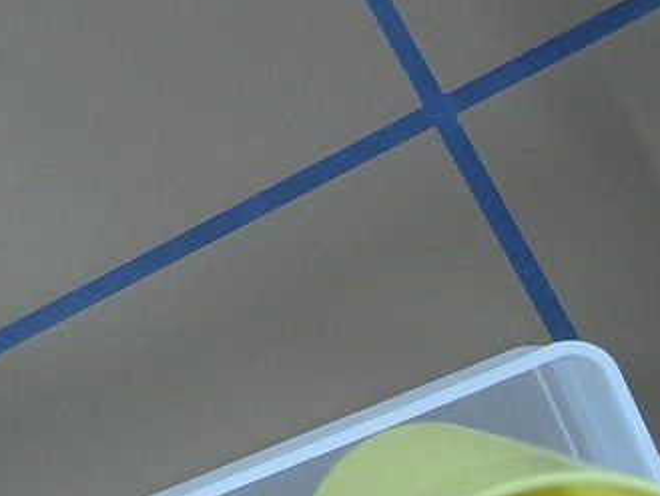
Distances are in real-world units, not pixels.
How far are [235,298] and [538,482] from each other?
0.230 m

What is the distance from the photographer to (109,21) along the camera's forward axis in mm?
426

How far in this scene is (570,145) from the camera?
0.406m

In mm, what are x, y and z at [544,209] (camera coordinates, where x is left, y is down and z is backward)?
(-91, -17, -407)

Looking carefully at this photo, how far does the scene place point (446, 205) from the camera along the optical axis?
41.1 centimetres

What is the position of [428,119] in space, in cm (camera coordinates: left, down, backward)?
(-4.3, -5.7, -41.2)

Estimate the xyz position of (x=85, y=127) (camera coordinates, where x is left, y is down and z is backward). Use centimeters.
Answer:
(11.4, -5.6, -42.7)

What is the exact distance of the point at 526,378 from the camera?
0.405 metres

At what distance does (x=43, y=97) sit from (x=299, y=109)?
123 mm

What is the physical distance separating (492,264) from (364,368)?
71mm

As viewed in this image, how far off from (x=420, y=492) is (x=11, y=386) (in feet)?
0.913

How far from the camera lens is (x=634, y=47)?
15.92 inches

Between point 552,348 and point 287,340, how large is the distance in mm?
142

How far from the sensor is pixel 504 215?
0.409 m

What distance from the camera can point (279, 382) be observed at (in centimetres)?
41.7

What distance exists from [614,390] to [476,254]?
0.116 metres

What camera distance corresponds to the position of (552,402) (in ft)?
1.327

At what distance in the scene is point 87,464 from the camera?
1.393 ft
